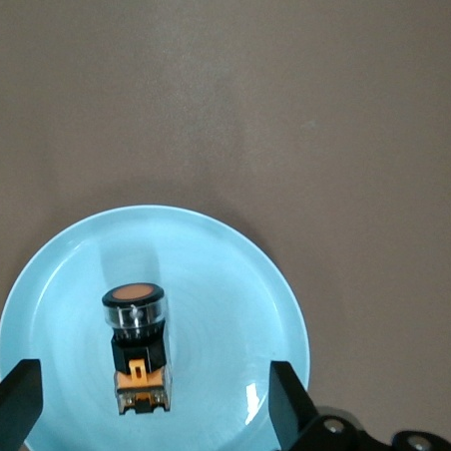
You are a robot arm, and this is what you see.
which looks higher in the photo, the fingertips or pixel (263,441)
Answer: In the photo, the fingertips appear higher than pixel (263,441).
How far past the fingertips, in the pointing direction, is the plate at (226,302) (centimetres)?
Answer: Estimated 7.3cm.
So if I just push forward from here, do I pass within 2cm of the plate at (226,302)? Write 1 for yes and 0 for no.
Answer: 0
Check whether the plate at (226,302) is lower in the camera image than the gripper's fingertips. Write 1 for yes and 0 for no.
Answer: 0.
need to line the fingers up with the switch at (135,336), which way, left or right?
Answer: Left, judging by the image.
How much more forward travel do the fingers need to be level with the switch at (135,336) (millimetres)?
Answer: Estimated 45mm.
